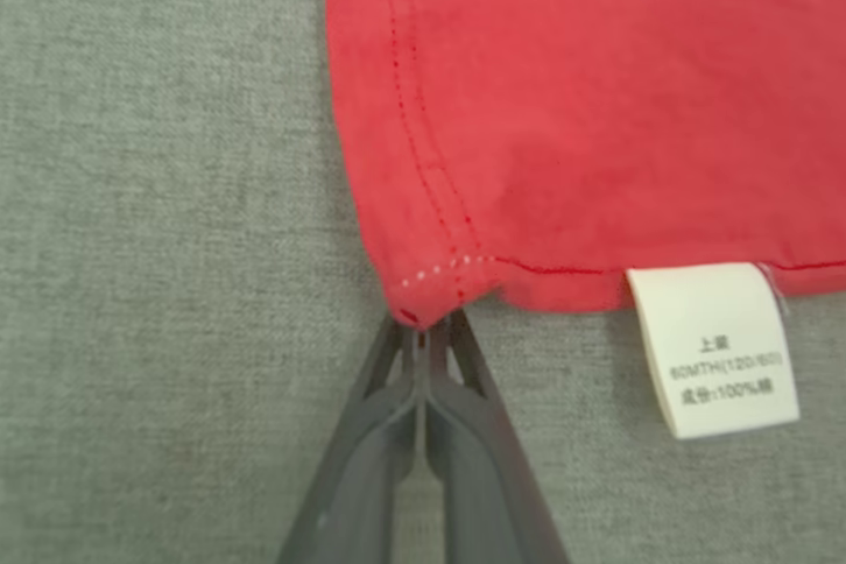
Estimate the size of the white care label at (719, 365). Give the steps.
Physical span ≈ 2.9 cm
Edges: (697, 266), (734, 430)
Span in the image = √((734 - 697)² + (430 - 266)²) = 168 px
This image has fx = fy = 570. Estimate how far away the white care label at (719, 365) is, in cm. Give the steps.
Distance = focal length × physical span / span in the image = 570 × 2.9 / 168 = 9.8 cm
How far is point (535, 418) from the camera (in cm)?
9.9
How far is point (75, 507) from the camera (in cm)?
8.3
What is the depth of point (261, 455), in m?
0.089
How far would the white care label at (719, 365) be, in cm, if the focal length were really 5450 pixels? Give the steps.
Distance = focal length × physical span / span in the image = 5450 × 2.9 / 168 = 94.1 cm
